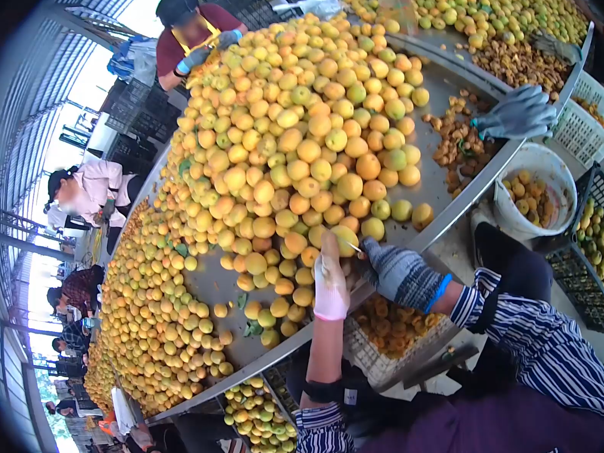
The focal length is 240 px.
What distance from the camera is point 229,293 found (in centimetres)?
62.3

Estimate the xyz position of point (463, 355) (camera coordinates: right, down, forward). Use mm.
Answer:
(539, 435, 565)

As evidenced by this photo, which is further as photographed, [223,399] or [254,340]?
[223,399]

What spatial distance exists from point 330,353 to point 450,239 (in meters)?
0.633

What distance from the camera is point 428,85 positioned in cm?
48.5

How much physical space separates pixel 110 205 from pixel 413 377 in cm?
186.6

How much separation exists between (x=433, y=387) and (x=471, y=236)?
0.553m

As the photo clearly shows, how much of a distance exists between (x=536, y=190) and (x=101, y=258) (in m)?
4.983

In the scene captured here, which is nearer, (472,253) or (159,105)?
(472,253)

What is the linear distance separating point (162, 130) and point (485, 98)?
8.519 feet

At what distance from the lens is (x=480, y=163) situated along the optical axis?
35.9 centimetres

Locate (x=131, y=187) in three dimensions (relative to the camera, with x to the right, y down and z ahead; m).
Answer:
(-1.115, -0.260, 1.223)

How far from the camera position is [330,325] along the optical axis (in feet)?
1.076

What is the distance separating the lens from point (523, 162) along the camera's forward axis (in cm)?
48.0

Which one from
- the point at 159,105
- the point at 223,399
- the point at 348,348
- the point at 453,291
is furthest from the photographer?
the point at 159,105

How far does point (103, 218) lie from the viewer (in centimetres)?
113.0

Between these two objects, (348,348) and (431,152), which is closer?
(431,152)

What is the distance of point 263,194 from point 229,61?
0.406 meters

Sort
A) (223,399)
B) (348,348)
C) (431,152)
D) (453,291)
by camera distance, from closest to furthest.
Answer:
(453,291) → (431,152) → (348,348) → (223,399)

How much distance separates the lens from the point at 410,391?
0.609m

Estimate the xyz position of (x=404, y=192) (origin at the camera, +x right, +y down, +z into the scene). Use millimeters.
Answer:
(218, -75, 469)

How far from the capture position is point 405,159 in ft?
1.338

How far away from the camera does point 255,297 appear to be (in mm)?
573
